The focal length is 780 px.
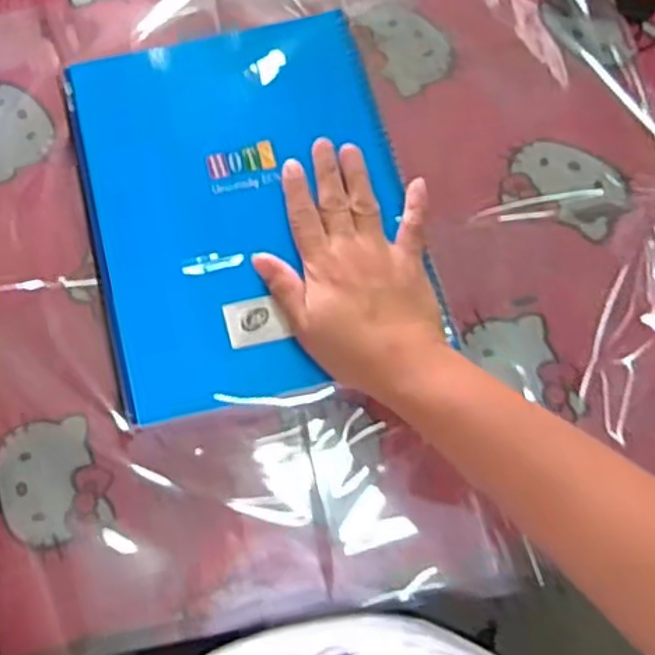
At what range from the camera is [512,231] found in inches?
23.66

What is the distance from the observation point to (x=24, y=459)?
511 mm

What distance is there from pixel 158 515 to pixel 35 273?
0.604ft

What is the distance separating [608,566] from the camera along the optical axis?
1.401 feet

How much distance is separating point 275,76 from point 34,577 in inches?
14.44

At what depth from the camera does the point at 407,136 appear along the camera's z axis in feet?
1.98

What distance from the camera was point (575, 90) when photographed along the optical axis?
620 mm

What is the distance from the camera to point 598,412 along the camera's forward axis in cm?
58.2

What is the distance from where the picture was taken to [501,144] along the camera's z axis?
61.7 centimetres

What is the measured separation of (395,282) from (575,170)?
0.21 meters

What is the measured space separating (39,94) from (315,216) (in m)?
0.25

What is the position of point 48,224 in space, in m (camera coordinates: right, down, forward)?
(-0.205, -0.075, 0.541)

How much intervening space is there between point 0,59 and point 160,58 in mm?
143

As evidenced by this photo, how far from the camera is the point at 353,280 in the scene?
480 millimetres

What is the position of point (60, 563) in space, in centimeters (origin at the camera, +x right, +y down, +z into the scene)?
(-17.3, 14.8, 50.7)

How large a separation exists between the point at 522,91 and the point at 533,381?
22.0 centimetres

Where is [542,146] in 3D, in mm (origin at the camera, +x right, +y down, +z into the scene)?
(155, -141, 616)

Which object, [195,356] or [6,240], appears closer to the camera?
[195,356]

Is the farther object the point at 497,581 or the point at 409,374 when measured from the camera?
the point at 497,581

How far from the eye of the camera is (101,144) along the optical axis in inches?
19.40
